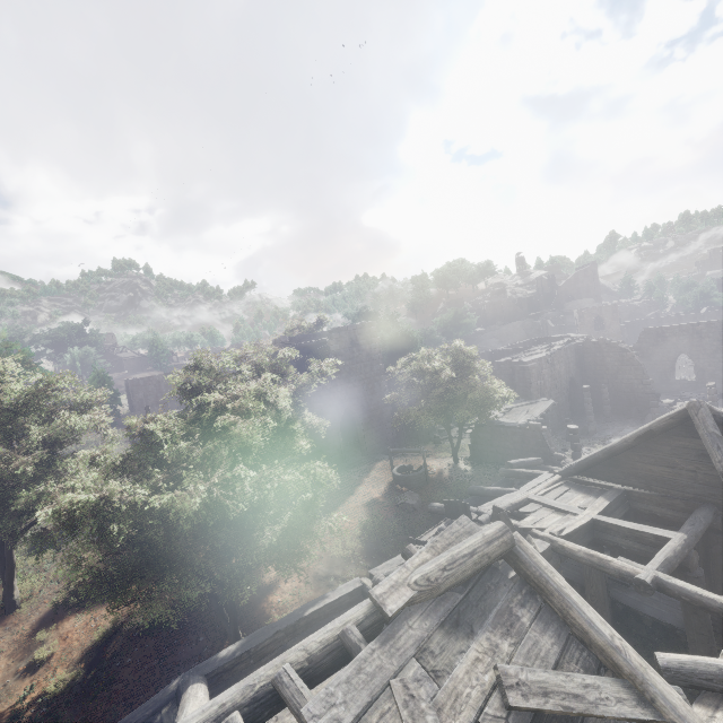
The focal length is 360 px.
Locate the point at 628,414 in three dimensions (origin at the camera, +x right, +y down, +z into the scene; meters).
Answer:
(24.07, 4.73, 32.56)

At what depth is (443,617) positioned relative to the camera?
4617 mm

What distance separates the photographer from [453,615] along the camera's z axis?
467cm

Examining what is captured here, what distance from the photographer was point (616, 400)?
33.7 metres

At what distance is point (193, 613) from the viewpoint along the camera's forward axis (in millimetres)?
12594

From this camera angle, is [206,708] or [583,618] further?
[583,618]

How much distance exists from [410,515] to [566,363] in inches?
979

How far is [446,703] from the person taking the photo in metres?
3.80

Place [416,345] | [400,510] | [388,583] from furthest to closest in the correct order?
[416,345] > [400,510] > [388,583]

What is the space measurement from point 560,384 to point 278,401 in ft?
94.2

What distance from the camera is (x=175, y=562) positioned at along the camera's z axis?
910cm

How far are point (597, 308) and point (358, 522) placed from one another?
65244mm

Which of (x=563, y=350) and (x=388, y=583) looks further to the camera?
(x=563, y=350)

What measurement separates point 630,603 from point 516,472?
5.62m

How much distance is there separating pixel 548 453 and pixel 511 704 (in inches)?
688

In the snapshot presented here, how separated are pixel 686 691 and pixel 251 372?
1747 centimetres

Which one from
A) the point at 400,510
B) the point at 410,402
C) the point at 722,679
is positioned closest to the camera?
the point at 722,679

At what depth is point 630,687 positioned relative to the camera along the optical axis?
4.31 m

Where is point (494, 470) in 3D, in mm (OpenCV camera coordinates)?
(7688, 6314, 20938)

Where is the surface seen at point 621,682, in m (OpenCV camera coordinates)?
(3.12, 3.85, 4.33)

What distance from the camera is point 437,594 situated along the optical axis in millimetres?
4824

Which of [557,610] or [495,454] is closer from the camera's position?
[557,610]

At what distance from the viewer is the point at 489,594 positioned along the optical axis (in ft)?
16.6
